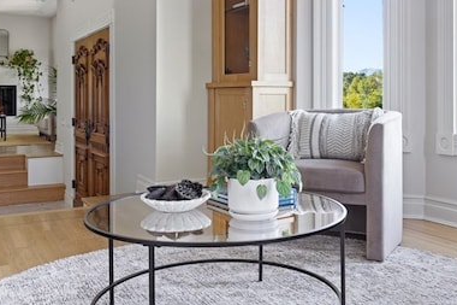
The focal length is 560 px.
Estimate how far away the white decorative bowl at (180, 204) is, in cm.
195.6
